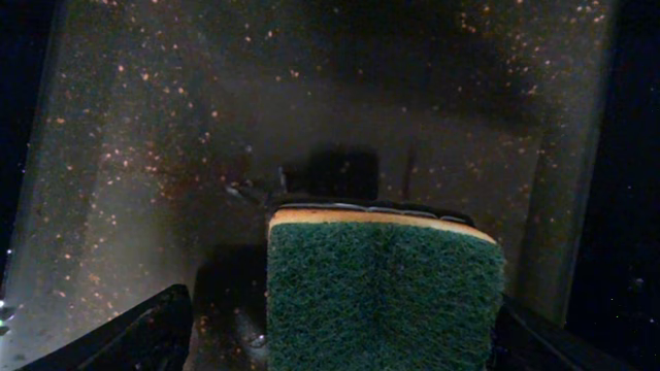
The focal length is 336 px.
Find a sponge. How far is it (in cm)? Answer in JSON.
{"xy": [381, 288], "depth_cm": 7.3}
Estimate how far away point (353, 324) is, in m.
0.073
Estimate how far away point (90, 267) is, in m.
0.103
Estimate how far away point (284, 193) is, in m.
0.104
